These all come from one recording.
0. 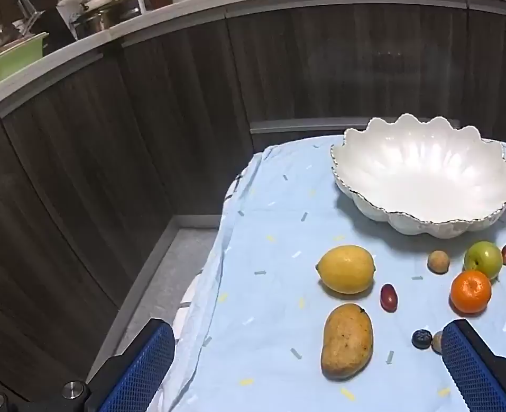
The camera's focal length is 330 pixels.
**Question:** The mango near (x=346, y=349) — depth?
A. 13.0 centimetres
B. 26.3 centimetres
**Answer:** B

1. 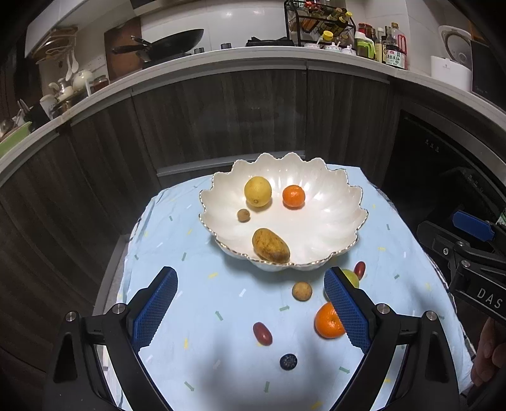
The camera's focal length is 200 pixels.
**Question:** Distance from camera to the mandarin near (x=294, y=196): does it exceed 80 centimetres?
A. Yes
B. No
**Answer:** B

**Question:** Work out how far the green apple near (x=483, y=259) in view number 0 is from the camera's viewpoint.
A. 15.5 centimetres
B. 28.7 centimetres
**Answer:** B

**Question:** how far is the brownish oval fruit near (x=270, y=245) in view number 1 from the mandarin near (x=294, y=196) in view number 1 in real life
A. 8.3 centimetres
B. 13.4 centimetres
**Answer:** B

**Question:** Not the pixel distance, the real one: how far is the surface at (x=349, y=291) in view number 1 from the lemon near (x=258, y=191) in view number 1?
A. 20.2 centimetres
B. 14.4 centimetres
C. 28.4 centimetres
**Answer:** C

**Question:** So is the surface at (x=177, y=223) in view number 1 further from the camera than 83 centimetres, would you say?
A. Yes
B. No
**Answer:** B

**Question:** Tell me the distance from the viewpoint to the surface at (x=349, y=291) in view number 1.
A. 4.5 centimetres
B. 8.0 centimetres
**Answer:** B

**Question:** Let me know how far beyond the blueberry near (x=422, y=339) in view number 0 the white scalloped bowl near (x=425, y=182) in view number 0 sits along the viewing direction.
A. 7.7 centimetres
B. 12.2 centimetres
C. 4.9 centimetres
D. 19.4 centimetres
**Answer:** D

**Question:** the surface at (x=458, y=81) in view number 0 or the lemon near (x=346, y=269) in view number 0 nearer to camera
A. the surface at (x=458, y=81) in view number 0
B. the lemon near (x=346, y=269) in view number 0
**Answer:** B

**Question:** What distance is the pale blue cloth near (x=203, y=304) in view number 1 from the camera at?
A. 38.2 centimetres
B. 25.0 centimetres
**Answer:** B

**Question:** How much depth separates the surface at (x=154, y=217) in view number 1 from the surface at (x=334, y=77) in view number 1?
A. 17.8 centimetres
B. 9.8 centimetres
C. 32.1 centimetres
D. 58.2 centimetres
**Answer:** B

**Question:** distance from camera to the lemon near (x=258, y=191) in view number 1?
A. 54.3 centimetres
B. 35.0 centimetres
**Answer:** B

